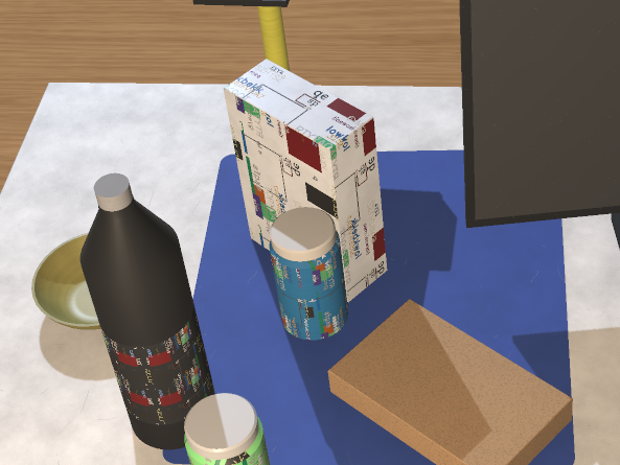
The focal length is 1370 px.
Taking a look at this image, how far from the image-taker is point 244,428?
120.5 cm

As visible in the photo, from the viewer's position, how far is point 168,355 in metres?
1.234

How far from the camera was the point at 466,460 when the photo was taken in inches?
48.90

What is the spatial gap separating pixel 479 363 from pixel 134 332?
340 mm

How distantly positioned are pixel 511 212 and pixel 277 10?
37.4 cm

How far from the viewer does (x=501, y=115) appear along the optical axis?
1.291 meters

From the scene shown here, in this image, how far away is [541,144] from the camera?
4.326ft

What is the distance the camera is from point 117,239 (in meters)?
1.150

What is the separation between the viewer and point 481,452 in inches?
49.06

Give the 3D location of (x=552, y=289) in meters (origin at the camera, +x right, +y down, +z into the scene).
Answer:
(0.251, 0.059, 1.423)

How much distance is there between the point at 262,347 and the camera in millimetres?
1407

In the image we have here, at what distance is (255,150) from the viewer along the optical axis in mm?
1396

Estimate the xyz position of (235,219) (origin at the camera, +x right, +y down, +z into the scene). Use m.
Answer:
(-0.084, -0.014, 1.545)

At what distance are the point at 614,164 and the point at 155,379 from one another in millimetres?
490

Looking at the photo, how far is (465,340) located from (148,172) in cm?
47.4

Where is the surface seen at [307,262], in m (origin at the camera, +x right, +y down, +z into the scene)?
(-0.002, 0.029, 1.324)

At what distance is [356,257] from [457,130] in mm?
284

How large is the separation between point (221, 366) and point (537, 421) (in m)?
0.329
